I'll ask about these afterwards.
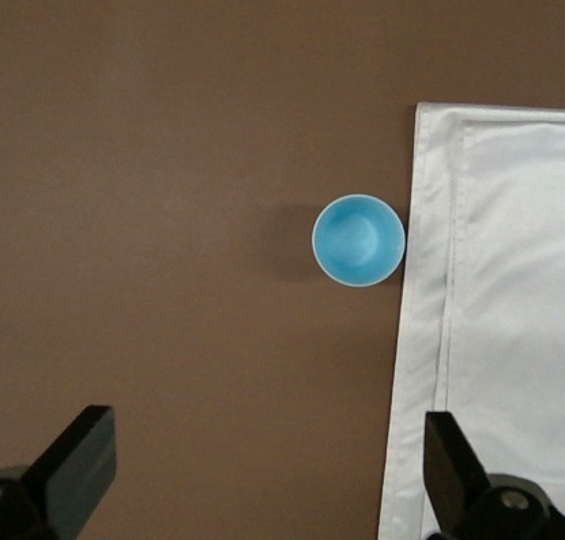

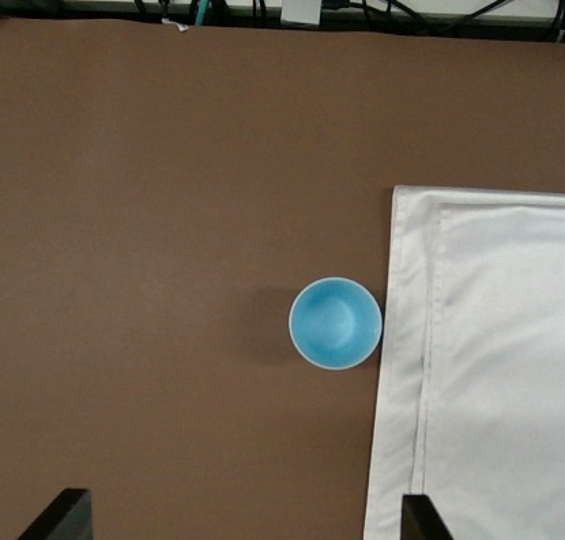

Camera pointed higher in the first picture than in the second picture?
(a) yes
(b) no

b

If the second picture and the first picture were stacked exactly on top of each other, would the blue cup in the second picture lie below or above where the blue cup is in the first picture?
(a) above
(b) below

b

